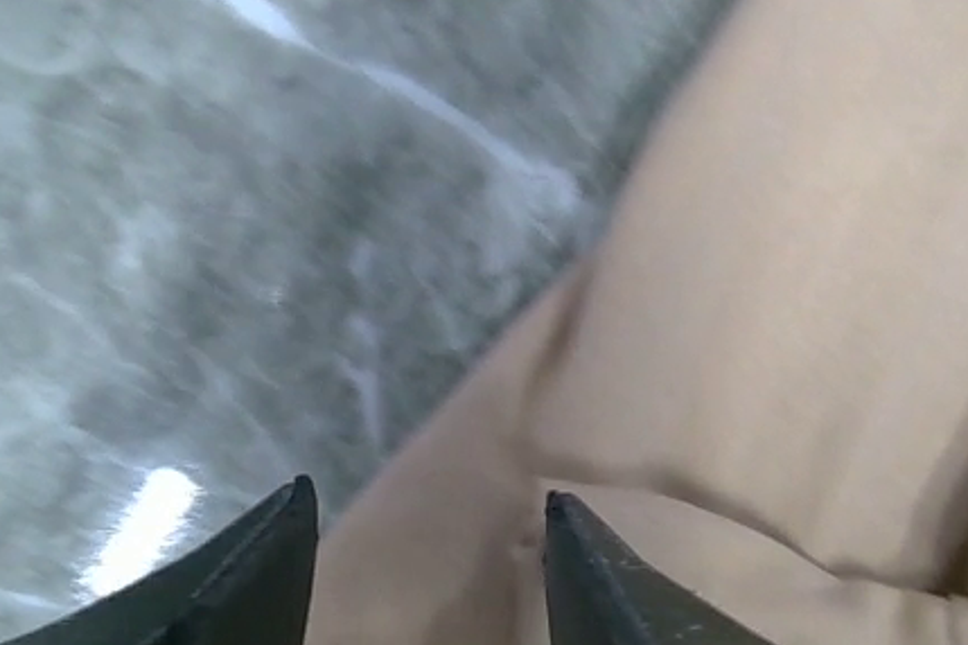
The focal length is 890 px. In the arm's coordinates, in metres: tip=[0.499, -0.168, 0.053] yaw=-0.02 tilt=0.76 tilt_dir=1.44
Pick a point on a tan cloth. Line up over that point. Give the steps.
Tan cloth: at (860, 370)
Spot straight below the gripper: (418, 469)
Gap right in the picture ≈ 0.098 m
Gap up in the picture ≈ 0.021 m
Picture right, in the arm's axes = (cos(yaw), sin(yaw)) = (cos(-0.02), sin(-0.02)) = (1.000, -0.020)
Picture up, in the arm's axes = (-sin(yaw), cos(yaw)) = (0.020, 1.000)
Move = gap right * picture right + gap up * picture up = 0.098 * (1.000, -0.020) + 0.021 * (0.020, 1.000) = (0.098, 0.019) m
Goal = tip + move = (0.499, -0.168) + (0.098, 0.019) = (0.597, -0.149) m
Length of the move = sqrt(0.098^2 + 0.019^2) = 0.100 m
Lined up to begin with (within 0.02 m)? 0.100 >= 0.02, so no
